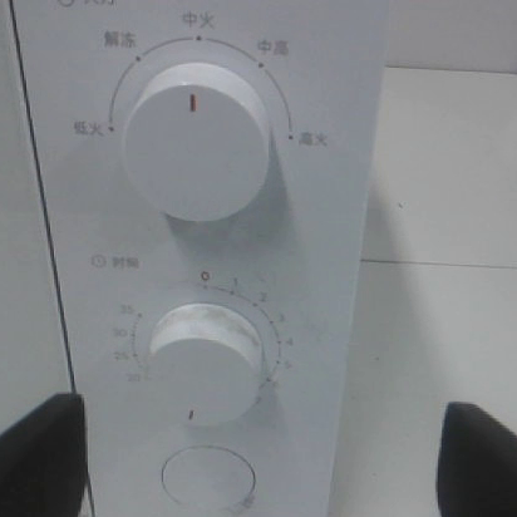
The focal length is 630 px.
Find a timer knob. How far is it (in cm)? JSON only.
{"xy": [208, 358], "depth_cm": 18.5}
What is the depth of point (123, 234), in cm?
18.2
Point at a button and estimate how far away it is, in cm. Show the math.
Pixel: (207, 479)
Opposite edges: (162, 473), (254, 481)
Size in the image = √((254 - 162)² + (481 - 473)²) = 92 px
True size ≈ 3.4 cm
Depth = focal length × true size / size in the image = 630 × 3.4 / 92 = 23.3 cm
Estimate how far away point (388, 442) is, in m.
0.315
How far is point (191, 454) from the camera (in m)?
0.227
